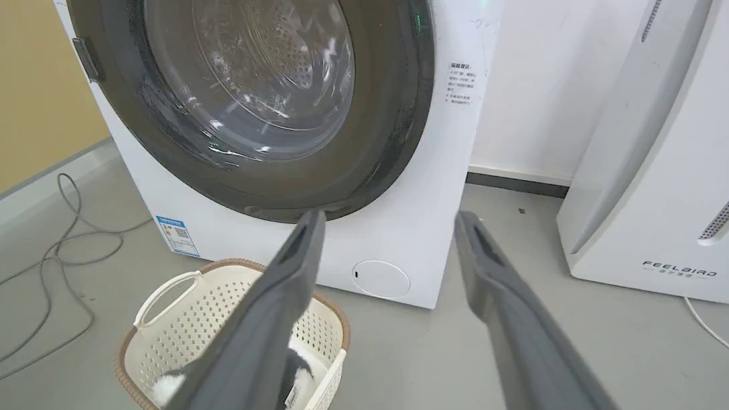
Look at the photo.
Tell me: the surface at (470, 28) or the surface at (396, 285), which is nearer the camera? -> the surface at (470, 28)
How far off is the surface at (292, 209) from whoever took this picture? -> 52.1 cm
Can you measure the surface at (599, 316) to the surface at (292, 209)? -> 66.1 cm
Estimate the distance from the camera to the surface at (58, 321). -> 67.3 cm
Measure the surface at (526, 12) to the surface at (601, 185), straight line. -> 43.9 cm
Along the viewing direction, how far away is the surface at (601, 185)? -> 63.0 cm
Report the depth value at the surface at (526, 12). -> 73.4 cm
